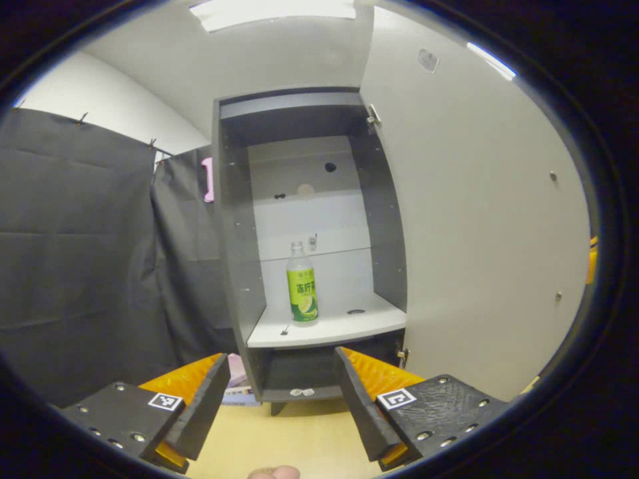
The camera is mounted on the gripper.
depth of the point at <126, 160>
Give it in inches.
The camera is 30.8 in from the point at <126, 160>.
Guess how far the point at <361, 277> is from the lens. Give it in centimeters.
Its depth is about 73.7 cm.
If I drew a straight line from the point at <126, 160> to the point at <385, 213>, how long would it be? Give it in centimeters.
That's roughly 138.9 cm.
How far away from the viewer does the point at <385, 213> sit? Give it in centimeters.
55.6 cm.
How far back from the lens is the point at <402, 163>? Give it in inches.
Its depth is about 15.8 in.
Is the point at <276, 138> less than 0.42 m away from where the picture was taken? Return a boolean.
false
